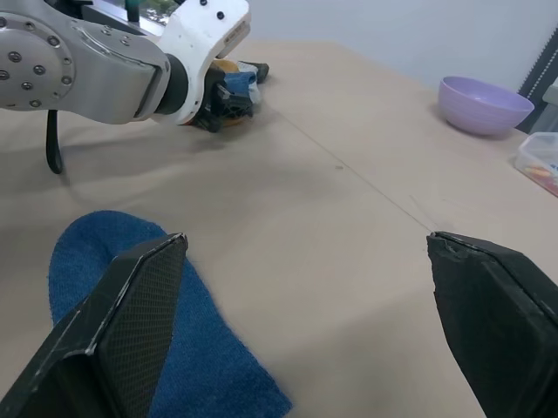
**Question:** Camera-to-spot at <85, 278> range?
(A) 181 mm
(B) 124 mm
**Answer:** A

**Question:** how far is it the spot at <129, 233> to the spot at <264, 381>
(A) 383 mm
(B) 211 mm
(C) 116 mm
**Answer:** C

**Question:** farther from camera: the spot at <248, 383> or the spot at <326, 228>?
(A) the spot at <326, 228>
(B) the spot at <248, 383>
**Answer:** A

**Question:** Tell me whether the spot at <264, 381> is closer to the camera than the spot at <121, 196>.
(A) Yes
(B) No
**Answer:** A

